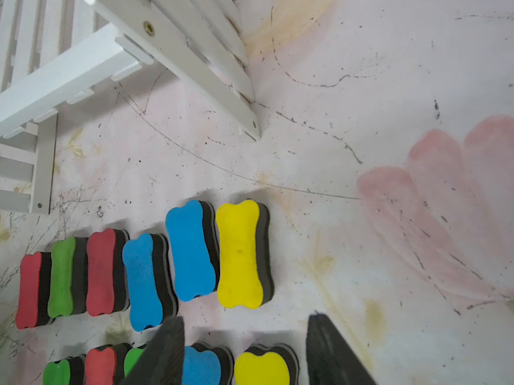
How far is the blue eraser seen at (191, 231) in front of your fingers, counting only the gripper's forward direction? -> 13.4 cm
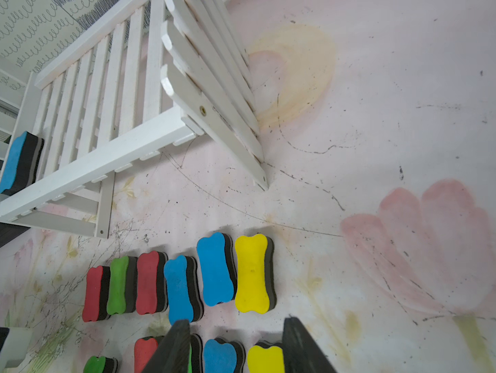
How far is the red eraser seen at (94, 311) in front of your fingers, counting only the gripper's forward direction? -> 16.1 cm
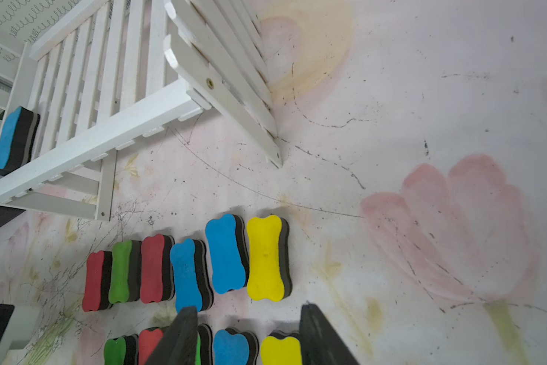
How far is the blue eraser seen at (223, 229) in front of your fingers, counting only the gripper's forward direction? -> 15.0 cm
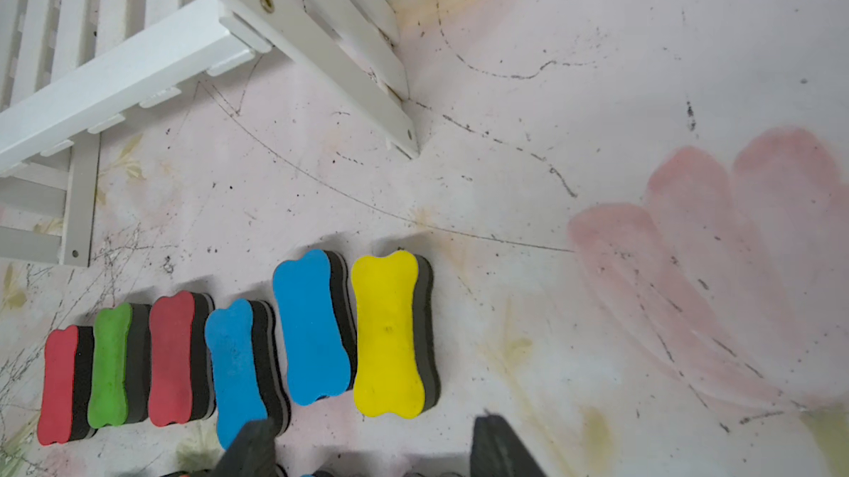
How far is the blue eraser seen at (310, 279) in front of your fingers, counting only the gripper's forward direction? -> 14.6 cm
